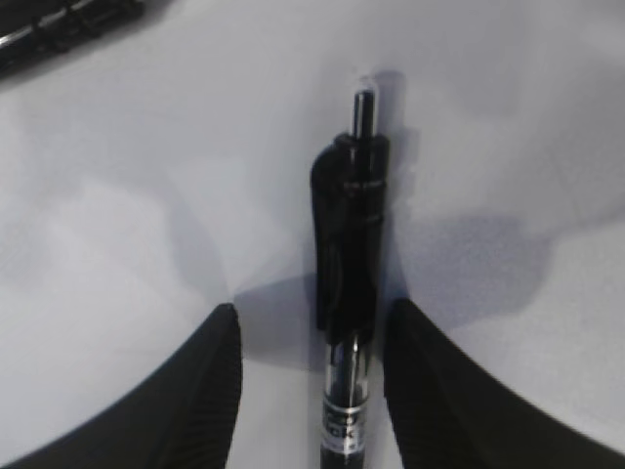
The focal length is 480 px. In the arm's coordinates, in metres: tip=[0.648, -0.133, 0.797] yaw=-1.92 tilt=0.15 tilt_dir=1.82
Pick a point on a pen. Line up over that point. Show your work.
Pen: at (348, 175)
Going straight down, the gripper lands at: (309, 316)
Gap right in the image ≈ 0.008 m
Gap up in the image ≈ 0.042 m
Image right, in the arm's axes = (cos(yaw), sin(yaw)) = (cos(-1.92), sin(-1.92)) = (-0.342, -0.940)
Image up, in the arm's axes = (-sin(yaw), cos(yaw)) = (0.940, -0.342)
Move = gap right · image right + gap up · image up = 0.008 · (-0.342, -0.940) + 0.042 · (0.940, -0.342) = (0.037, -0.022) m
New position = tip + move = (0.648, -0.133) + (0.037, -0.022) = (0.685, -0.155) m
Length of the move = √(0.037² + (-0.022)²) = 0.043 m
Lined up before moving (within 0.02 m)? 0.043 ≥ 0.02, so no
